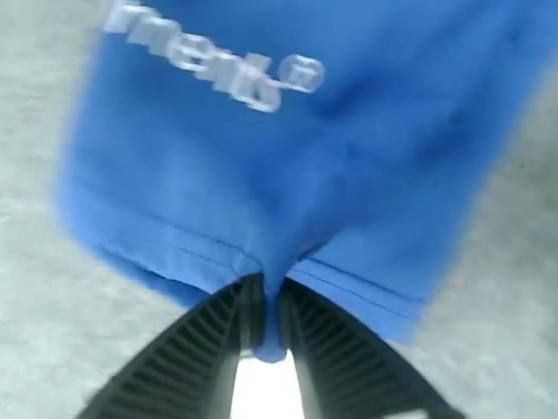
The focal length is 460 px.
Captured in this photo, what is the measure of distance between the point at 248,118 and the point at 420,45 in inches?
2.42

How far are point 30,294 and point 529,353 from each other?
23.8 centimetres

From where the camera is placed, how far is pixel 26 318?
25.2 centimetres

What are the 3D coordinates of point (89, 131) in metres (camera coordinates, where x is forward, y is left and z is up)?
(0.173, 0.069, 0.029)

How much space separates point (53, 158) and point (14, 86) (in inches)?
1.38

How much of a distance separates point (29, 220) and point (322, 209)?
0.156 meters

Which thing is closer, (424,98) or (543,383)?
(424,98)

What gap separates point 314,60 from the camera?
0.509ft

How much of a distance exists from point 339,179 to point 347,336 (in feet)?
0.222

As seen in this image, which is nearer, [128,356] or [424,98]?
[424,98]

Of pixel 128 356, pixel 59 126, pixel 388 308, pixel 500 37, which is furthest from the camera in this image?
pixel 128 356

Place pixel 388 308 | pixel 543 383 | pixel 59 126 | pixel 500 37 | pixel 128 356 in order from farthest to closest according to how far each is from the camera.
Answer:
pixel 128 356 → pixel 59 126 → pixel 543 383 → pixel 388 308 → pixel 500 37

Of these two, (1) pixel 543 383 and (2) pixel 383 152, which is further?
(1) pixel 543 383

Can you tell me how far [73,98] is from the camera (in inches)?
8.21

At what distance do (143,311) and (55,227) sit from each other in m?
0.059

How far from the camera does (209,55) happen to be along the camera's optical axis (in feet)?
0.529

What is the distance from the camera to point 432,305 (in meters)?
0.189

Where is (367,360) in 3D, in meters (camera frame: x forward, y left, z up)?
(0.094, -0.018, -0.031)

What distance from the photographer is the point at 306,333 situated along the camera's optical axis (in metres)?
0.106

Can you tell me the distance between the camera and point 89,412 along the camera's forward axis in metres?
0.082

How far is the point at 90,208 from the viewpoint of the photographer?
17.8 cm

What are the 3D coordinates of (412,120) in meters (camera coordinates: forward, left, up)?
(0.151, -0.044, 0.029)

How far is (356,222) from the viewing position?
6.29 inches
